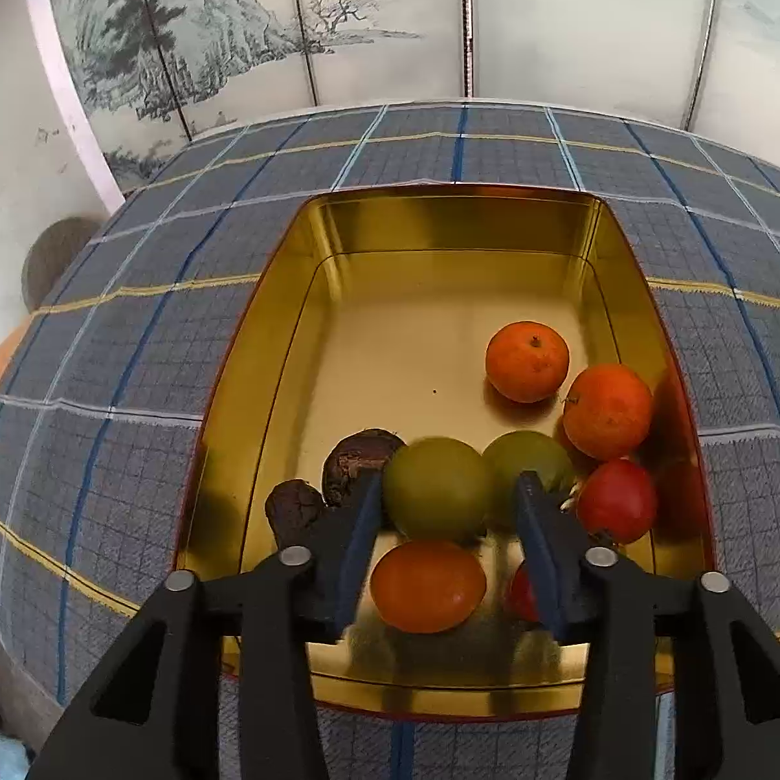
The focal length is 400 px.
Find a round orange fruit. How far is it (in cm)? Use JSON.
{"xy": [527, 357], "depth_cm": 16.3}
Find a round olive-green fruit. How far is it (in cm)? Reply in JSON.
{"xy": [437, 486], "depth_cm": 11.5}
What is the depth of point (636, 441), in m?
0.142
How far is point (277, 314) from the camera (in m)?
0.184
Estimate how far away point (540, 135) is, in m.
0.358
